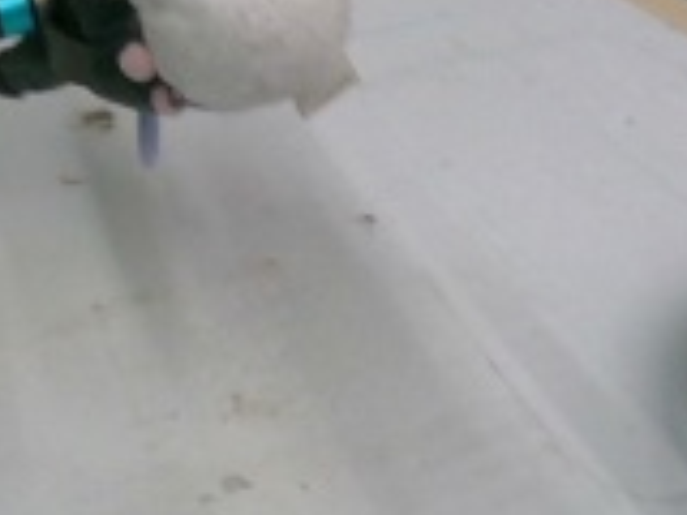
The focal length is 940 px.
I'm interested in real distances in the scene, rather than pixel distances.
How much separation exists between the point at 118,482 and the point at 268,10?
16.0 cm

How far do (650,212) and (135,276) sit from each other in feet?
0.716

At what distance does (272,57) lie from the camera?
0.673ft

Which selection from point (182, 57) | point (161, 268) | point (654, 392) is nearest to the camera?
point (182, 57)

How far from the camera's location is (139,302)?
0.353 metres

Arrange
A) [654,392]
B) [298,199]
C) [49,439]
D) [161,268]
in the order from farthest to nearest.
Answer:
1. [298,199]
2. [161,268]
3. [654,392]
4. [49,439]

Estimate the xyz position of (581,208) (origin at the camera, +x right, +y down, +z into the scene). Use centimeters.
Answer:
(10.1, -2.2, 40.8)

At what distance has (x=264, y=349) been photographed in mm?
335

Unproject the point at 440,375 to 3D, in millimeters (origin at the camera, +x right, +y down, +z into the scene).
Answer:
(33, 40, 327)

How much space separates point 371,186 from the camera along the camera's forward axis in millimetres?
420

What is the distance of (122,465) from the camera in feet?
0.959

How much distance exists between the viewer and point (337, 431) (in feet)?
1.006

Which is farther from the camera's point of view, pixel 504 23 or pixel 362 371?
pixel 504 23

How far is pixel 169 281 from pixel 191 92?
16.2cm

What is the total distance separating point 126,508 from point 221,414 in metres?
0.046

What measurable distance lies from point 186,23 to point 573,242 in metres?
0.232

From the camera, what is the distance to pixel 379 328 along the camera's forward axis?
34.6 centimetres

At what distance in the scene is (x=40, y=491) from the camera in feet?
0.930

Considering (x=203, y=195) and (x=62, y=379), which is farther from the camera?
(x=203, y=195)

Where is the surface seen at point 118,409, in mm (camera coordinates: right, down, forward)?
(-76, 51, 310)

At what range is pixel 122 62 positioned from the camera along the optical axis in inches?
9.15

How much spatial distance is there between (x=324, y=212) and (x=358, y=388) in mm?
104
